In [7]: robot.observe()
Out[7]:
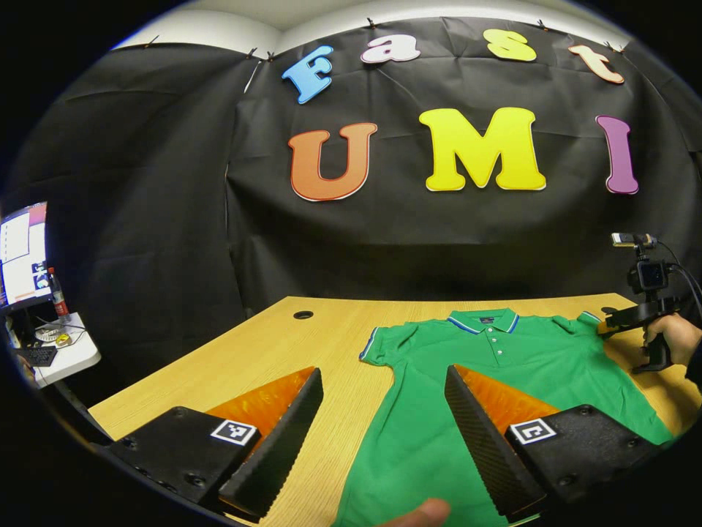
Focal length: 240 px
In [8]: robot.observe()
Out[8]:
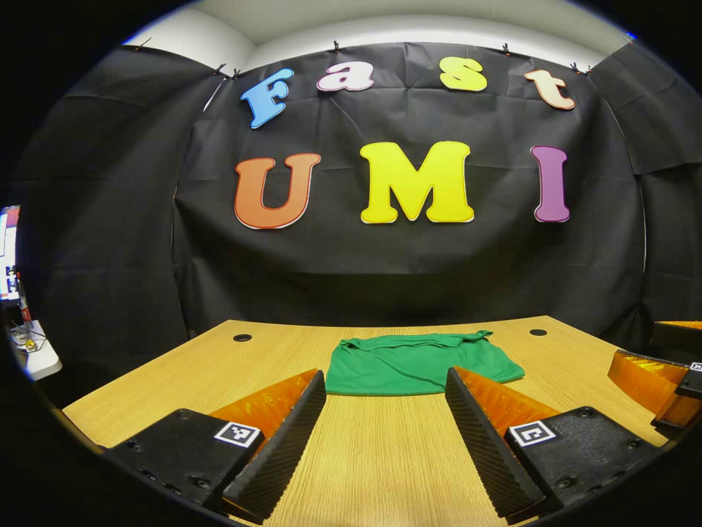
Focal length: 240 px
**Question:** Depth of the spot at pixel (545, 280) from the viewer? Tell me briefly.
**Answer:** About 24.3 inches from the camera.

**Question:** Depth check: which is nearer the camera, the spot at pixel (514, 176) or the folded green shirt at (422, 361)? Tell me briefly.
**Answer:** The folded green shirt at (422, 361).

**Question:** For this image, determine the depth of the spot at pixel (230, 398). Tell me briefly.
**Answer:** Around 13.2 inches.

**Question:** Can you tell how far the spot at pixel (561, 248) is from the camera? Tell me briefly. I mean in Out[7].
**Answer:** Roughly 20.3 inches from the viewpoint.

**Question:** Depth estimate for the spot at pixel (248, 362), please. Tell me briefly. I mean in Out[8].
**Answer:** Approximately 19.2 inches.

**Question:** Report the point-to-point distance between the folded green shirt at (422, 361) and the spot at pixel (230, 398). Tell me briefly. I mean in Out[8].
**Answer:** 16.2 inches or so.

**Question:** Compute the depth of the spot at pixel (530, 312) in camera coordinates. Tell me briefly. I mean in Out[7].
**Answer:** I'd say 17.9 inches.

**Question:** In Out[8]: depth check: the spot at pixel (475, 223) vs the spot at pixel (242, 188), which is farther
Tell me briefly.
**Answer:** That's the spot at pixel (242, 188).

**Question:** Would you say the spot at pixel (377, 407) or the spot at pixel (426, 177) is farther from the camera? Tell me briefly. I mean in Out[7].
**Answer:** It's the spot at pixel (426, 177).

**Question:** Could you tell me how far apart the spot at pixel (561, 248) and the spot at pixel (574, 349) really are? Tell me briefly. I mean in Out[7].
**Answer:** Somewhere around 17.2 inches.

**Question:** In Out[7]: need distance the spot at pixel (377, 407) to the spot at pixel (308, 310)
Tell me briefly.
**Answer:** I'd say 18.4 inches.

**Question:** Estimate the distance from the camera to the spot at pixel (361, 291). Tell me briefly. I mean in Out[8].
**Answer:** 30.2 inches from the camera.

